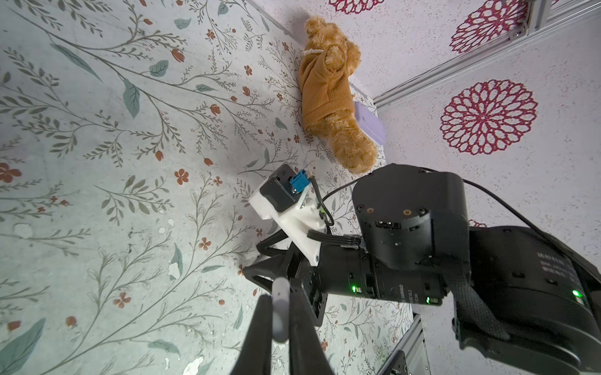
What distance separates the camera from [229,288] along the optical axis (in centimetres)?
26.4

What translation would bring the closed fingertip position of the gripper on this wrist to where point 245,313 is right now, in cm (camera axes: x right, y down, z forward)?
(-5.2, 10.3, 17.5)

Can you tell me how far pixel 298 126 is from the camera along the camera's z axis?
42.9 centimetres

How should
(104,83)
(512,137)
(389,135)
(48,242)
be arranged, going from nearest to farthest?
(48,242) → (104,83) → (512,137) → (389,135)

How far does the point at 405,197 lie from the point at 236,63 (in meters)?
0.319

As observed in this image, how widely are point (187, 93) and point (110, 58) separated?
0.078 m

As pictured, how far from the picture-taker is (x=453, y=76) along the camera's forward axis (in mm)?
681

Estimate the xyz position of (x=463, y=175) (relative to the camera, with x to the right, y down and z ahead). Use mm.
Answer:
(577, -30, 679)

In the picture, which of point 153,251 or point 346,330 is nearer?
point 153,251

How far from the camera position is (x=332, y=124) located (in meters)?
0.392

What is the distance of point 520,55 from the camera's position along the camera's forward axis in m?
0.589

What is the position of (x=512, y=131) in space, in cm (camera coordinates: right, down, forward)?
(65.2, -14.5, 60.2)

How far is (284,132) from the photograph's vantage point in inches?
15.54

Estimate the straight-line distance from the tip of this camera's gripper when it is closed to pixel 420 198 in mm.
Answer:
117

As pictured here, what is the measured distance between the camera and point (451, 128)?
70.0 centimetres

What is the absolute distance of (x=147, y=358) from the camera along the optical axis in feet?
0.641

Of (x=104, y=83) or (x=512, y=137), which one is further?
(x=512, y=137)

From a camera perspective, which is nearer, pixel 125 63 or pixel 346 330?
pixel 125 63

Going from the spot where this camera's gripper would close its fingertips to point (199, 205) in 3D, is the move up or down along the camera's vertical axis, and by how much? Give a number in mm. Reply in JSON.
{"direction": "up", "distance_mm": 28}

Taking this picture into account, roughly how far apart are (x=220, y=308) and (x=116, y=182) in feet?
0.566

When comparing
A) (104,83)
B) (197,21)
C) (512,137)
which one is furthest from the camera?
(512,137)

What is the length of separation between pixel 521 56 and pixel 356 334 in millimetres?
827

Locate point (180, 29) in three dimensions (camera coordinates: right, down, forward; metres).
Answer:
(-0.143, -0.198, 0.285)

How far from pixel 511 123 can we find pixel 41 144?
3.165 feet

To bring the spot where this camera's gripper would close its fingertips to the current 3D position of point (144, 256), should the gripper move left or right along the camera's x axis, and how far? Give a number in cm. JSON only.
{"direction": "left", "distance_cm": 14.1}

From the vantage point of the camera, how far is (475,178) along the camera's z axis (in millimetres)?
659

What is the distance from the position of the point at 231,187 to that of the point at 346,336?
0.366 metres
